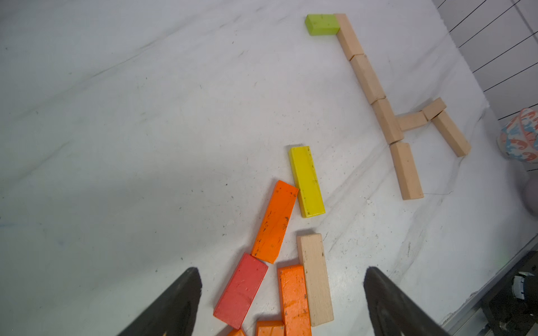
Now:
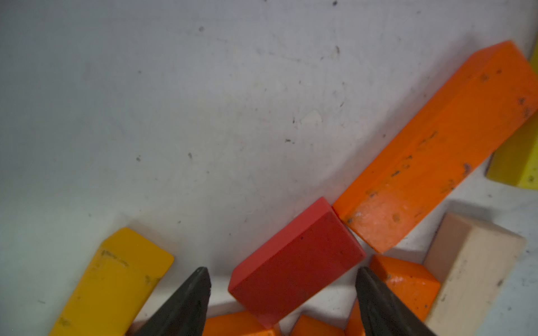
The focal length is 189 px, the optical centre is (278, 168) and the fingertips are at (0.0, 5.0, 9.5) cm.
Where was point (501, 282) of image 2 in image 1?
[323, 254]
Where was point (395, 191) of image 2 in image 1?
[267, 236]
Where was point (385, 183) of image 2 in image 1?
[262, 234]
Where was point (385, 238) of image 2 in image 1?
[271, 256]
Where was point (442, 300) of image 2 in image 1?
[306, 273]
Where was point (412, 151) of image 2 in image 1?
[266, 220]
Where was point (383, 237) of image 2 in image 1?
[271, 256]
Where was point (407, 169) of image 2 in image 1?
[267, 226]
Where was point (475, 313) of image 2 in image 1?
[322, 272]
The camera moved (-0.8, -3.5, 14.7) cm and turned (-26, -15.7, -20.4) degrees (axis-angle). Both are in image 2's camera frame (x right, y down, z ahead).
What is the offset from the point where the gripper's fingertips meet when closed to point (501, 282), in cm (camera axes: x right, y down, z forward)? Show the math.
Same point in image 1: (323, 254)
Lens distortion: small
Without the rotation = (323, 254) rotated by (26, 15.7, 20.4) degrees = (355, 186)
Parallax in x = 355 - 501 = -146 px
Pixels from centre = 355 - 278 = 77 px
Depth = (focal length · move right - pixels from centre · move ahead) / parallax = (189 · (-0.8) - 77 · 14.7) / (-146) = (-151.2 - 1131.9) / (-146) = -1283.1 / (-146) = 8.8 cm
Right of the camera ≈ 10.4 cm
Down from the camera ≈ 5.0 cm
From the fingertips = (right, down, depth) - fingertips = (10.4, 5.0, 8.8) - (0.0, 5.0, 9.5) = (10.4, 0.0, -0.7) cm
Would the fingertips close on that exact spot? no
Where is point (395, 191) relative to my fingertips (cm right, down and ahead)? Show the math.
Same point in image 1: (267, 236)
Lens distortion: small
Without the rotation = (267, 236) rotated by (26, 15.7, 20.4) degrees = (311, 150)
Parallax in x = 311 - 395 = -84 px
Pixels from centre = 311 - 278 = 33 px
Depth = (focal length · move right - pixels from centre · move ahead) / parallax = (189 · (-0.8) - 33 · 14.7) / (-84) = (-151.2 - 485.1) / (-84) = -636.3 / (-84) = 7.6 cm
Right of the camera = (x - centre x) · depth / focal length = (395 - 278) · 7.6 / 189 = 4.7 cm
Down from the camera = (y - centre y) · depth / focal length = (191 - 168) · 7.6 / 189 = 0.9 cm
From the fingertips = (right, down, depth) - fingertips = (4.7, 0.9, 7.6) - (0.0, 5.0, 9.5) = (4.7, -4.1, -1.9) cm
Would the fingertips close on that exact spot? no
